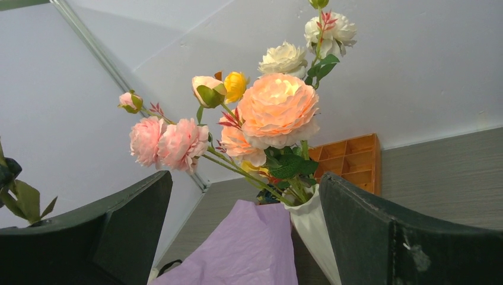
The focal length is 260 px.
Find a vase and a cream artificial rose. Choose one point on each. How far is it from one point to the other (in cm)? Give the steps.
Vase: at (306, 214), depth ≈ 41.8 cm
Cream artificial rose: at (283, 60), depth ≈ 32.8 cm
Difference in the image plane ≈ 22.5 cm
Depth difference = 41.8 - 32.8 = 9.0 cm
Total distance = √(difference in the image plane² + depth difference²) = √(22.5² + 9.0²) = 24.2 cm
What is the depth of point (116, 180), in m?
0.95
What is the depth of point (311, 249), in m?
0.45
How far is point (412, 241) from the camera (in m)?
0.07
